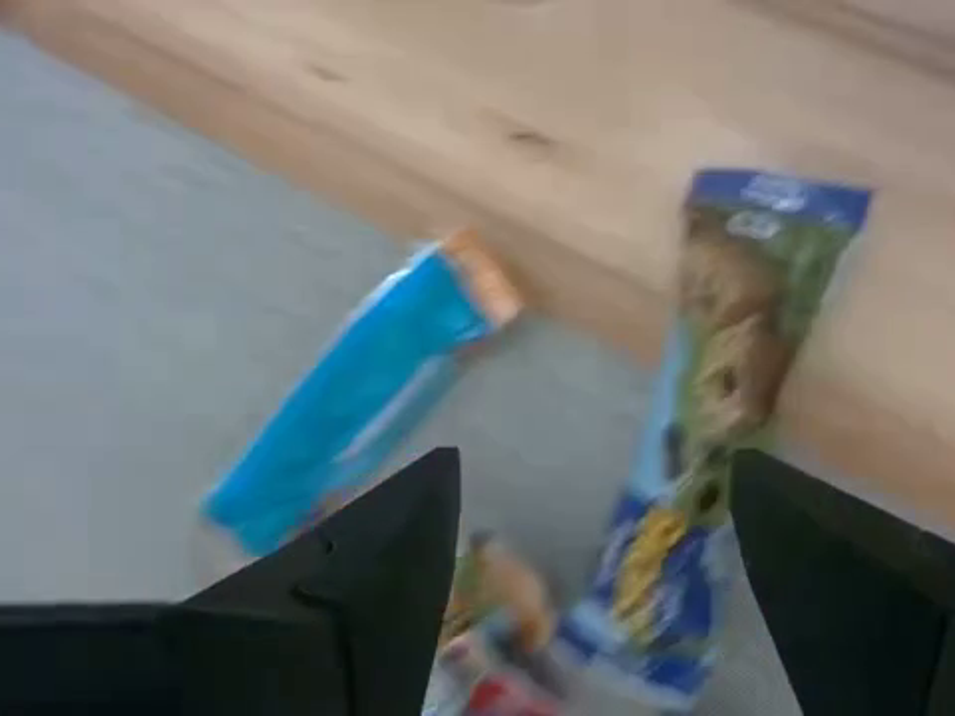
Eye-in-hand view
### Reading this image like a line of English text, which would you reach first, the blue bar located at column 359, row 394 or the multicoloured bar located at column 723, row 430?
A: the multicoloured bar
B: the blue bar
B

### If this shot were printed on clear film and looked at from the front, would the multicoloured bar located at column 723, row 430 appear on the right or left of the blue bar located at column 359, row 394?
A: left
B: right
B

